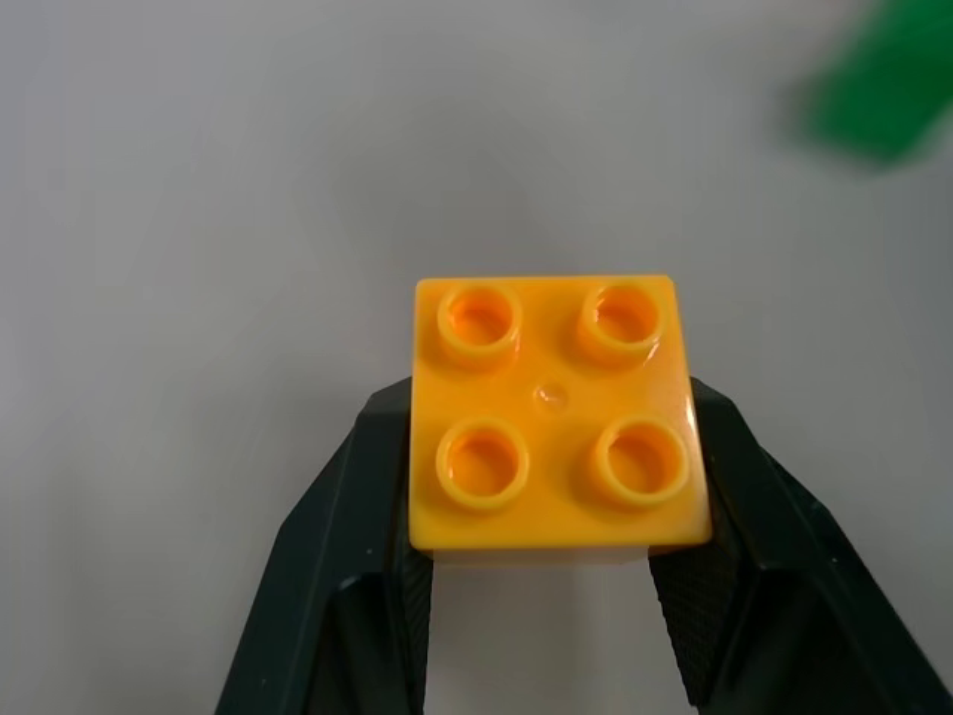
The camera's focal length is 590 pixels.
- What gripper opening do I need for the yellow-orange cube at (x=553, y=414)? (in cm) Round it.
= 3
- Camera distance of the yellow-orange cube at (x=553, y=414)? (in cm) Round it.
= 7
